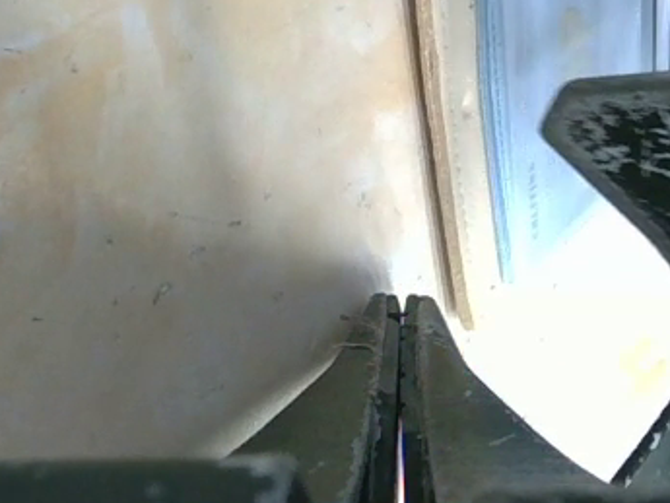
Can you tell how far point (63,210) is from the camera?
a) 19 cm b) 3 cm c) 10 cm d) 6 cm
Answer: c
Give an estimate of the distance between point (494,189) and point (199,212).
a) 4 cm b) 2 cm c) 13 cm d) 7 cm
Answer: d
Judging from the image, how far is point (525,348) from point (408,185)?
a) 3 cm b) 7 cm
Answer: b
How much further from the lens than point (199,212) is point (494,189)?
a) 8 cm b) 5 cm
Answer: b
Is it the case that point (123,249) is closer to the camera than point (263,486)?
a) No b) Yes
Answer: a
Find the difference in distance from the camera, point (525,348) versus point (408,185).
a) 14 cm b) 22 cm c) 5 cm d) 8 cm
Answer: c
